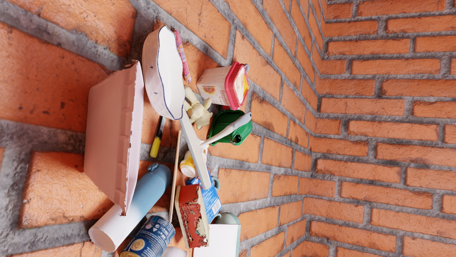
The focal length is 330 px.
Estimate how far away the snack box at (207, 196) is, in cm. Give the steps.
Edge pixels: (189, 178), (213, 219)
True size ~ 14.2 cm
Size in pixels = sqrt((213 - 189)**2 + (219 - 178)**2) = 48 px
Distance from the camera = focal length * true size / size in pixels = 330 * 14.2 / 48 = 97.6 cm
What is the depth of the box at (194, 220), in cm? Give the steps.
Edge pixels: (185, 185), (198, 247)
True size ~ 17.2 cm
Size in pixels = sqrt((198 - 185)**2 + (247 - 185)**2) = 63 px
Distance from the camera = focal length * true size / size in pixels = 330 * 17.2 / 63 = 90.1 cm
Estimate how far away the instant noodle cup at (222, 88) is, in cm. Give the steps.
Edge pixels: (196, 84), (248, 84)
True size ~ 15.4 cm
Size in pixels = 248 - 196 = 52 px
Distance from the camera = focal length * true size / size in pixels = 330 * 15.4 / 52 = 97.7 cm
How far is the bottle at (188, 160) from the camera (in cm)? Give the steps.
Edge pixels: (207, 144), (187, 176)
True size ~ 10.5 cm
Size in pixels = sqrt((207 - 187)**2 + (176 - 144)**2) = 38 px
Distance from the camera = focal length * true size / size in pixels = 330 * 10.5 / 38 = 91.2 cm
